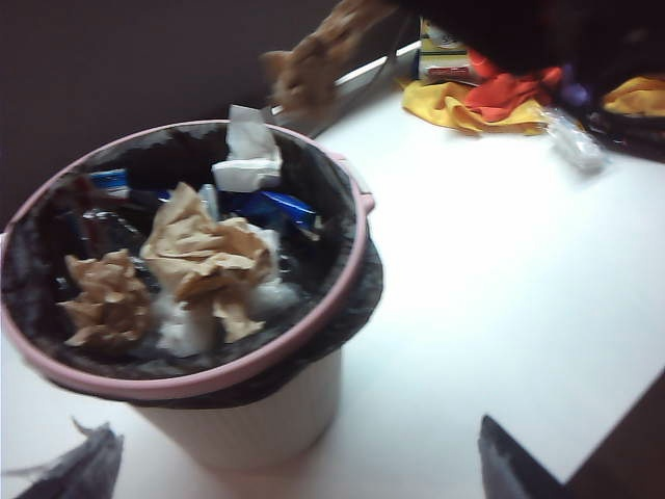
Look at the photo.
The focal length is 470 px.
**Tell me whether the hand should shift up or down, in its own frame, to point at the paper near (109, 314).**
down

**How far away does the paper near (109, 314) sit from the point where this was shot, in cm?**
28.0

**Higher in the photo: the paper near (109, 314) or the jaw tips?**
the paper near (109, 314)

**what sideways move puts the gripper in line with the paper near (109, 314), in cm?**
left 12.9

